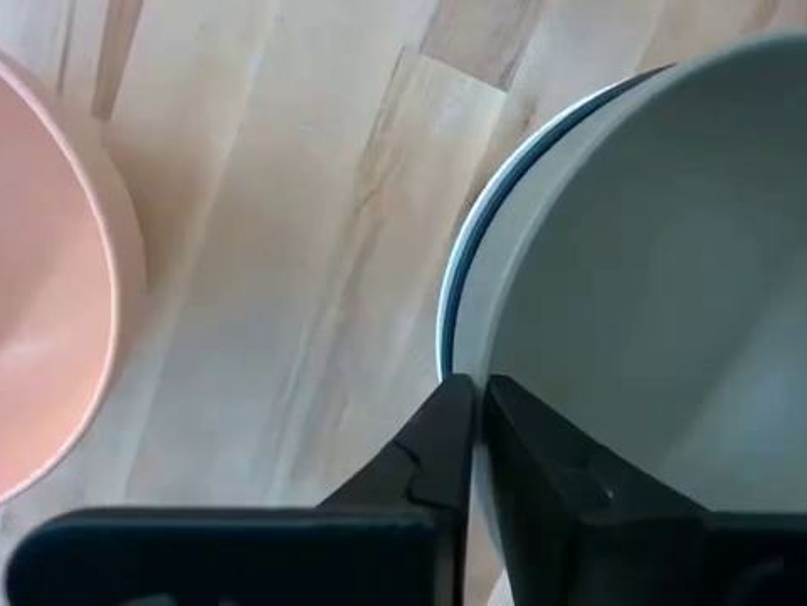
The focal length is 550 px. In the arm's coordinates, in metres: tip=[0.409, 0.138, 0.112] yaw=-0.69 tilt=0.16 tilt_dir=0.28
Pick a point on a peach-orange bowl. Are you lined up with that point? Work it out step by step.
Peach-orange bowl: at (17, 228)
Spot straight below the gripper: (435, 290)
Offset right in the image: about -0.161 m
Offset up in the image: about 0.029 m
Image right, in the arm's axes = (cos(yaw), sin(yaw)) = (cos(-0.69), sin(-0.69)) = (0.771, -0.637)
Image up, in the arm's axes = (-sin(yaw), cos(yaw)) = (0.637, 0.771)
Move = offset right * image right + offset up * image up = -0.161 * (0.771, -0.637) + 0.029 * (0.637, 0.771) = (-0.106, 0.125) m
New position = tip + move = (0.409, 0.138) + (-0.106, 0.125) = (0.303, 0.263) m
Distance to move = sqrt((-0.106)^2 + 0.125^2) = 0.164 m
Lined up (within 0.02 m)? 0.164 >= 0.02, so no
